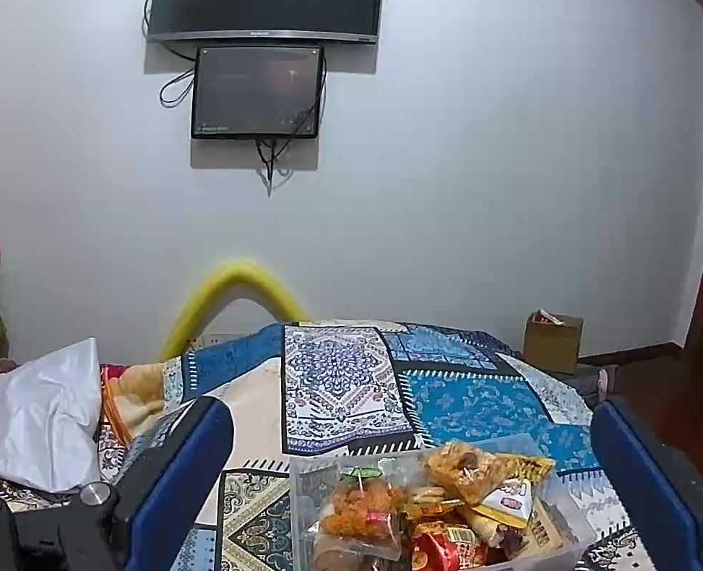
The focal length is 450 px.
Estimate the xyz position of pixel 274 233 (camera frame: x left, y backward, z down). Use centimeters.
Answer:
(25.8, -145.4, -17.1)

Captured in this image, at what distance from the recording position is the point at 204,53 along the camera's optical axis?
1.162 meters

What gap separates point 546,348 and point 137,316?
1442 mm

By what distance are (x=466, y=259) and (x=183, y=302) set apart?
3.368 ft

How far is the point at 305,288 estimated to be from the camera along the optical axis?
152.9 cm

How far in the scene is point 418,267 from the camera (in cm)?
156.7

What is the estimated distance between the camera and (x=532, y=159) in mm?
1503

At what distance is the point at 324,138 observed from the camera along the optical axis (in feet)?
4.525

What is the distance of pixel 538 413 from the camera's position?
2.027 feet

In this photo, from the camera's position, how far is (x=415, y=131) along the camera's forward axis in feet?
4.636

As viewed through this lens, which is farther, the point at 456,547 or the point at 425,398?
the point at 425,398

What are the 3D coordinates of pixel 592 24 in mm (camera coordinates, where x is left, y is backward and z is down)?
(-922, -1353, -1047)

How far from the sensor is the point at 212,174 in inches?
53.57

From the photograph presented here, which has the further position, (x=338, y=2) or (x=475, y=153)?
(x=475, y=153)

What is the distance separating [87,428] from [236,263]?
0.813m

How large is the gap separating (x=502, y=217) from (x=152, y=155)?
1249mm

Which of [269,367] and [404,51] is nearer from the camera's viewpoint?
[269,367]
